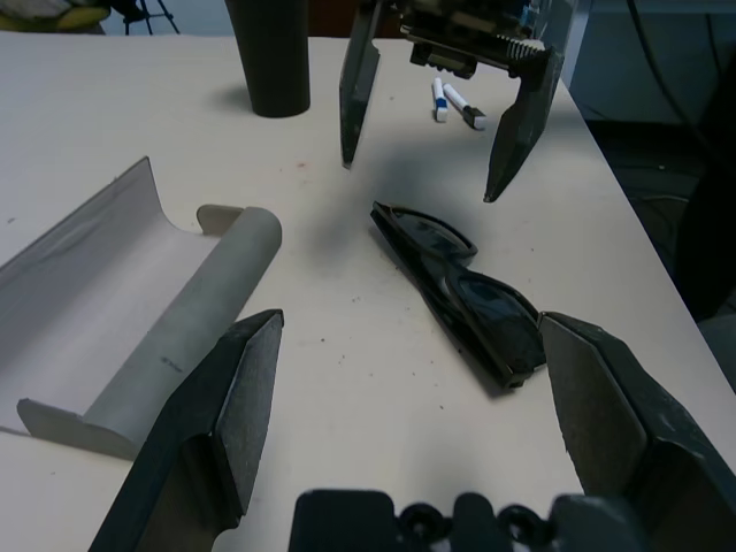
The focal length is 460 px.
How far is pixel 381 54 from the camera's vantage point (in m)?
0.602

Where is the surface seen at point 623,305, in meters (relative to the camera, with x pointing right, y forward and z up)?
(0.136, 0.238, -0.016)

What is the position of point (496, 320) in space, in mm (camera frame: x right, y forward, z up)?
(60, 212, -21)

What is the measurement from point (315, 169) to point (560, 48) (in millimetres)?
204

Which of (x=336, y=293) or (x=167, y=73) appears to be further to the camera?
(x=167, y=73)

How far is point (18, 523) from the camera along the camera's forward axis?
16.6 centimetres

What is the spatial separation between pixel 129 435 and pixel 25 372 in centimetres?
7.4

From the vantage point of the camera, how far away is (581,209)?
0.308 metres

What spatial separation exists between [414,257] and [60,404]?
0.188 m

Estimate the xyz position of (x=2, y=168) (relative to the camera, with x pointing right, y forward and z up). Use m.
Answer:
(-0.317, 0.389, 0.093)

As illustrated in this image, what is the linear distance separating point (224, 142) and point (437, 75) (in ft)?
0.874

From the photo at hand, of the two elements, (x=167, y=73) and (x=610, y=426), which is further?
(x=167, y=73)

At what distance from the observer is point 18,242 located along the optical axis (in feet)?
1.002

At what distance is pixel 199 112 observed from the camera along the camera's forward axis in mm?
470

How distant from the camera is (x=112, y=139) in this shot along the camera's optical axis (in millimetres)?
427

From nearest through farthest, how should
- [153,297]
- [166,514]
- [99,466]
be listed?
[166,514]
[99,466]
[153,297]

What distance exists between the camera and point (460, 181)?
0.343 meters

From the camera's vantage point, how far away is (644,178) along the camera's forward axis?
5.441 ft

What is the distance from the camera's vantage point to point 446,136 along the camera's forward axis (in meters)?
0.405

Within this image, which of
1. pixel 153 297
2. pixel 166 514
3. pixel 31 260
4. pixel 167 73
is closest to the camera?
pixel 166 514

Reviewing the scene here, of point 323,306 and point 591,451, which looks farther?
point 323,306

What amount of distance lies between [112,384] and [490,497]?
0.514 feet

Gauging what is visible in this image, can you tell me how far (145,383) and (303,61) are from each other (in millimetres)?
349
